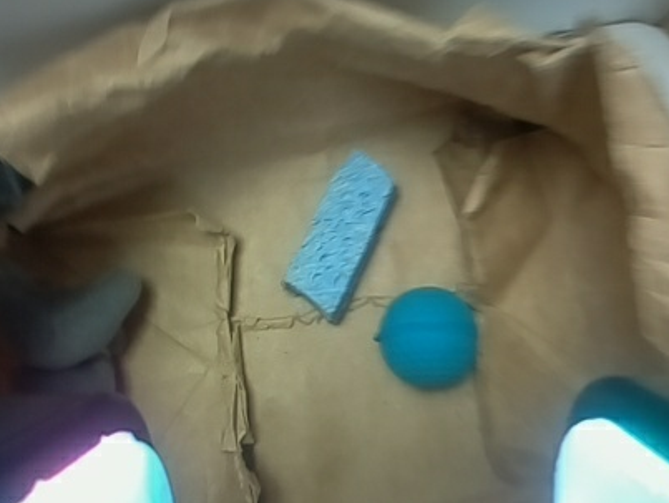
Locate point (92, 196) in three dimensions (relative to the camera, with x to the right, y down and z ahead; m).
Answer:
(-0.111, -0.025, 0.250)

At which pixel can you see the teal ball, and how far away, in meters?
(429, 336), 0.226 meters

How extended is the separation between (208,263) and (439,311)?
10.6 cm

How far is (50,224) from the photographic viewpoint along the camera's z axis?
0.823 feet

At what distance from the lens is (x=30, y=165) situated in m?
0.177

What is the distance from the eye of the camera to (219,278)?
0.819ft

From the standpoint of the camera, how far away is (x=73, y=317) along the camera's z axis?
0.723 ft

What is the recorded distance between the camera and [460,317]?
0.230 meters

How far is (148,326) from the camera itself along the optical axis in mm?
248

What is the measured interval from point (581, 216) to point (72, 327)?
220 millimetres

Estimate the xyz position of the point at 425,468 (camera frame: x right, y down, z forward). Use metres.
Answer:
(0.040, 0.095, 0.239)

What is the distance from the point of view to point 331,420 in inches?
9.59

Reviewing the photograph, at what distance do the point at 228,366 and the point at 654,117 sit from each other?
189 millimetres

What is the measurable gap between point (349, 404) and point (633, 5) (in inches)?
8.66

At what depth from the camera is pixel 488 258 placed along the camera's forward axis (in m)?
0.240

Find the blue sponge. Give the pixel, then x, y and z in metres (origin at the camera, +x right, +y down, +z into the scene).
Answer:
[342, 236], at (0.004, -0.006, 0.236)
